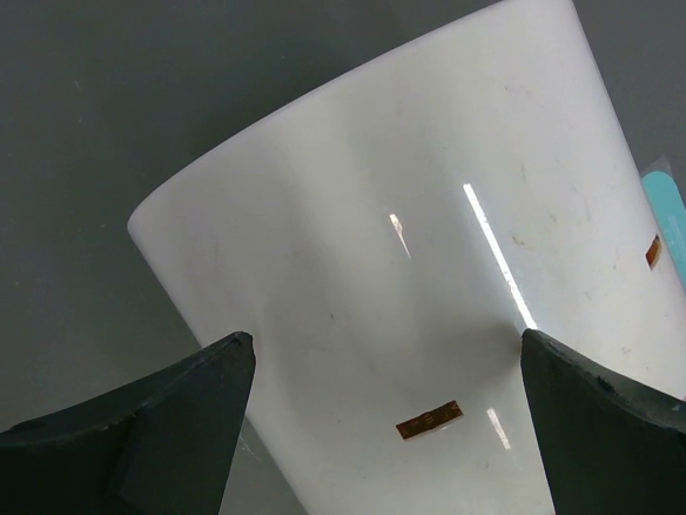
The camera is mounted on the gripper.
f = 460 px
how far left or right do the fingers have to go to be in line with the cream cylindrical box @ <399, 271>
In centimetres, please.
Right 0.5 cm.
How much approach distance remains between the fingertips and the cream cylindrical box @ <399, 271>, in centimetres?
About 1.4 cm.
